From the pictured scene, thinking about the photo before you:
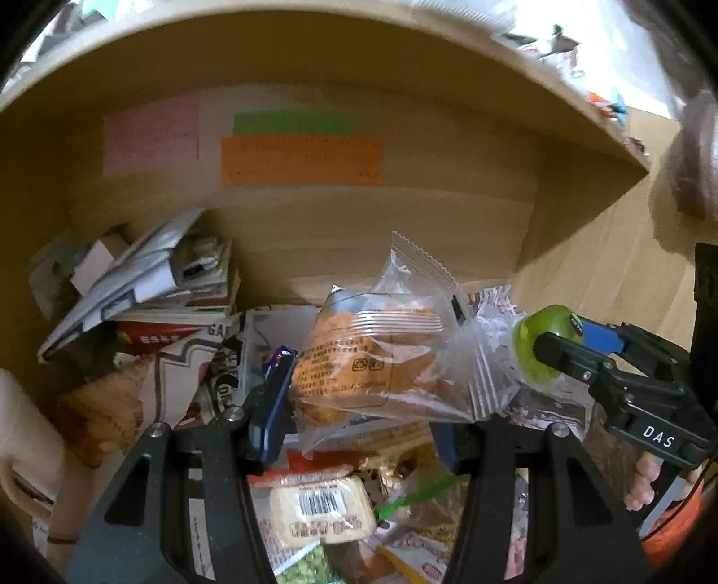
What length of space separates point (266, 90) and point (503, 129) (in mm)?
348

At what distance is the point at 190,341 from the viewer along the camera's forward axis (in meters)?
0.238

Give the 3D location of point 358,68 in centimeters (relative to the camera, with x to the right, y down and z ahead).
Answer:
(0.0, -19.8, 18.8)

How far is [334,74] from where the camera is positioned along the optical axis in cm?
21.6

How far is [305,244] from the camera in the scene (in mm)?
364

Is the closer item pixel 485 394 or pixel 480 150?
pixel 485 394

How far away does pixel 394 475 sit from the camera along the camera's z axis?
191mm

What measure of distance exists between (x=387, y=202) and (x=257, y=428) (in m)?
0.340

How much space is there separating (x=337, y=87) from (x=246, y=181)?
0.518ft

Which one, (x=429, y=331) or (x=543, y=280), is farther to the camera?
(x=543, y=280)

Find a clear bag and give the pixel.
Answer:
(382, 355)

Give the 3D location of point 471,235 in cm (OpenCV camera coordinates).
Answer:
(19.0, -9.2, 43.1)

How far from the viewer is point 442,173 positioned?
0.360 meters

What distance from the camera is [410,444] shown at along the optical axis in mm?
185

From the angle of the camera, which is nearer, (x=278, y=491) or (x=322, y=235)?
(x=278, y=491)

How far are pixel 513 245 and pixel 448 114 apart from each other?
28.5cm

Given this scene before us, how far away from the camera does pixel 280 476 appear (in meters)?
0.167

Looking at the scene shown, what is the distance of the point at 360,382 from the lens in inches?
3.47
